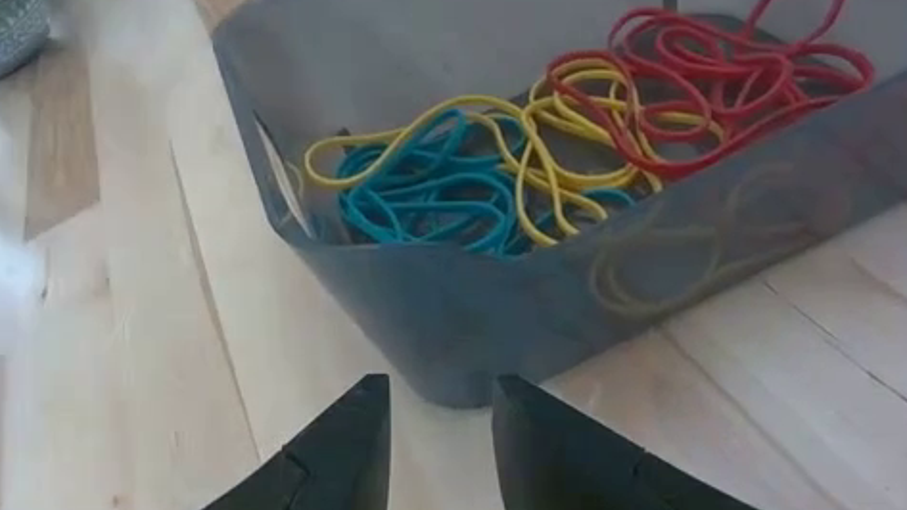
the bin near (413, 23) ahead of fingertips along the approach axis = 13.6cm
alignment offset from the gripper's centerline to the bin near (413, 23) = left 0.1cm, up 6.6cm
